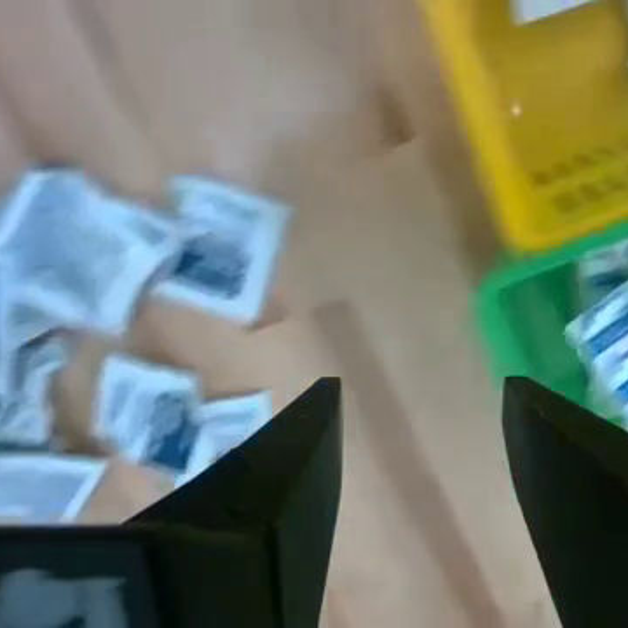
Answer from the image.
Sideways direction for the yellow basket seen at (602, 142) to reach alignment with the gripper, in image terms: left.
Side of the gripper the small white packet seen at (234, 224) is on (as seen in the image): left
